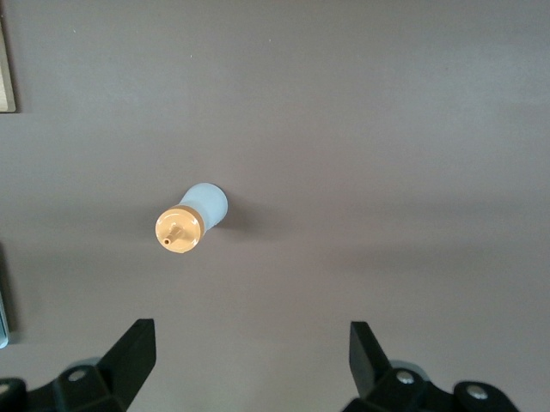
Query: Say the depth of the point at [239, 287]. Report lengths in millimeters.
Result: 570 mm.
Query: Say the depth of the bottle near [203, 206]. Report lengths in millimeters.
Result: 432 mm.
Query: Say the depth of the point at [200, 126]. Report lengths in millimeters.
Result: 513 mm.
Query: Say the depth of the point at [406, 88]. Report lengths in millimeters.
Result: 493 mm.
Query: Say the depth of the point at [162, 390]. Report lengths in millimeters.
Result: 621 mm.
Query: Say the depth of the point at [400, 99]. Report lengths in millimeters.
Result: 496 mm.
